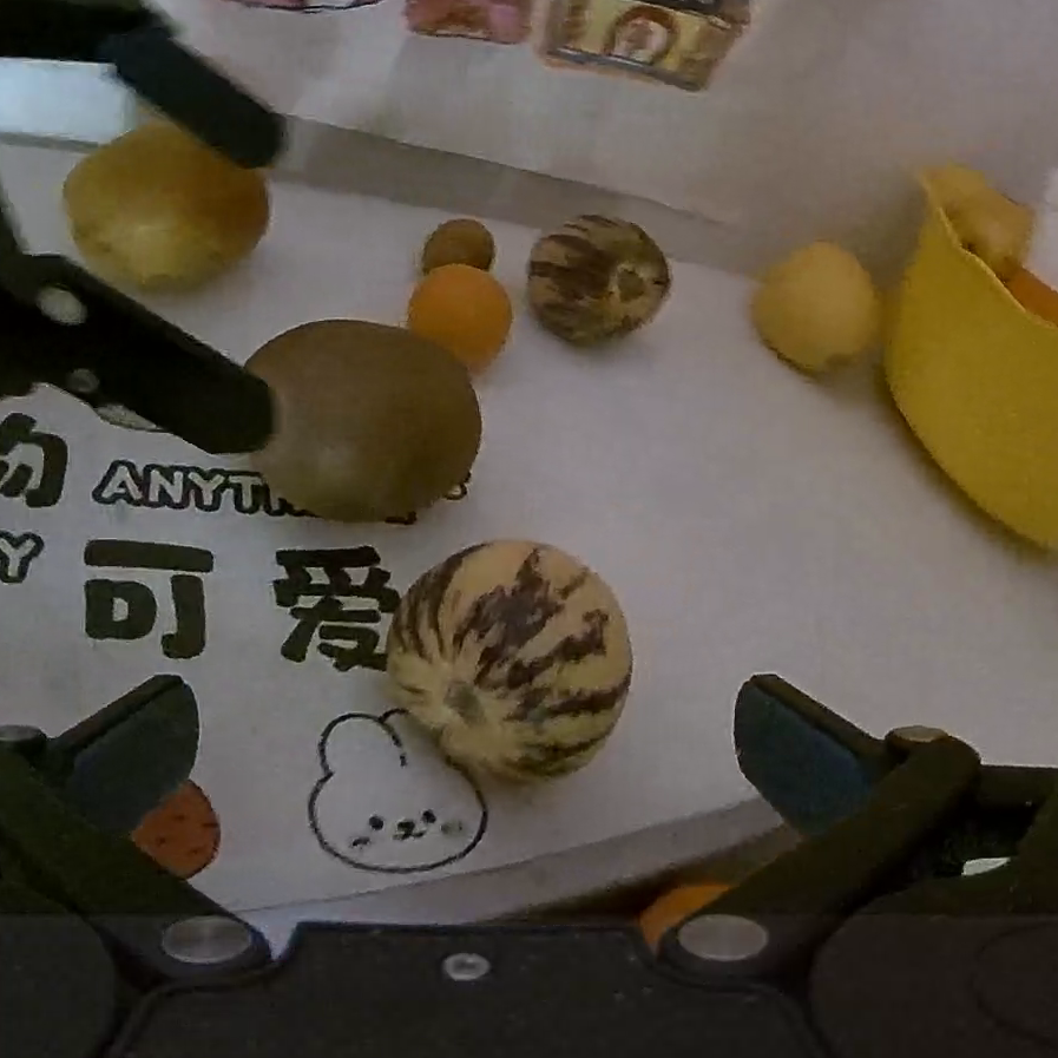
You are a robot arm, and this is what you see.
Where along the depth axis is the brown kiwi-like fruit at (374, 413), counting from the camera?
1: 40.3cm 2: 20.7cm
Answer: 2
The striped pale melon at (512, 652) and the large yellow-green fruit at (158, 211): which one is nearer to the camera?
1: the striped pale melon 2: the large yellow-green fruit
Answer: 1
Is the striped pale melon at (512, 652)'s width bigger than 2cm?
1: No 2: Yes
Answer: 2
